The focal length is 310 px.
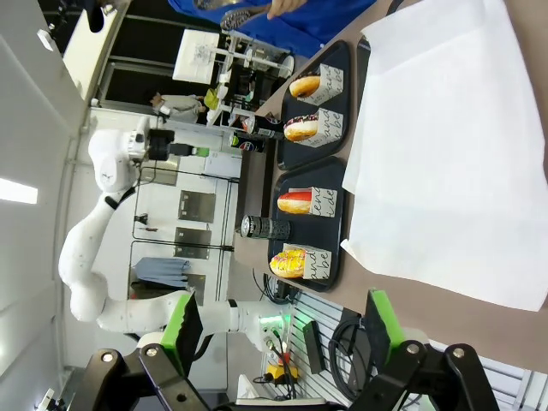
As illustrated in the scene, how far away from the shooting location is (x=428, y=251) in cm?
34.4

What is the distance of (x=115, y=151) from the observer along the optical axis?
2.446 feet

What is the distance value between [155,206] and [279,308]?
3.40m

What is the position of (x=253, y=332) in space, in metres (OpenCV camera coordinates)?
(-0.076, 0.425, 1.032)

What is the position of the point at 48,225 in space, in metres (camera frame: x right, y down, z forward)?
(-2.788, 0.173, 3.108)

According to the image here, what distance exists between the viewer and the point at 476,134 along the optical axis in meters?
0.29

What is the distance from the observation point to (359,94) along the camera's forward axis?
54.0cm

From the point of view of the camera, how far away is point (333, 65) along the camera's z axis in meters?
0.64

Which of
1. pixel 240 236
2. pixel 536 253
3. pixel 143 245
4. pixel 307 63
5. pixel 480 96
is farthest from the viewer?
pixel 143 245

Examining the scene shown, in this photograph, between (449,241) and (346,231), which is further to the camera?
(346,231)

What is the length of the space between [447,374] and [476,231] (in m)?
0.26

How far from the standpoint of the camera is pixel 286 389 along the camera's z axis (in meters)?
0.89

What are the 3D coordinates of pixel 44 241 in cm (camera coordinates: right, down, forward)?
(-278.5, 36.6, 300.7)

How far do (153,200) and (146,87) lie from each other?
1.69 m

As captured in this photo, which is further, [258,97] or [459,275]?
[258,97]

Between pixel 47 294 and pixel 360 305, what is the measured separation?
407.3 centimetres

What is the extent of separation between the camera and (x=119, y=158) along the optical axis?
0.75 meters

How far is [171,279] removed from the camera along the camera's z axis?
13.219ft

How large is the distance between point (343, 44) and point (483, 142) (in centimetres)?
42.6

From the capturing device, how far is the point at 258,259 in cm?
93.7

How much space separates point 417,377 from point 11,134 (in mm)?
3265

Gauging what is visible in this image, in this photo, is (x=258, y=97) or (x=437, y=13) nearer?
(x=437, y=13)

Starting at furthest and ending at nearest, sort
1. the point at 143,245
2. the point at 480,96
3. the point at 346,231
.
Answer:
the point at 143,245 → the point at 346,231 → the point at 480,96
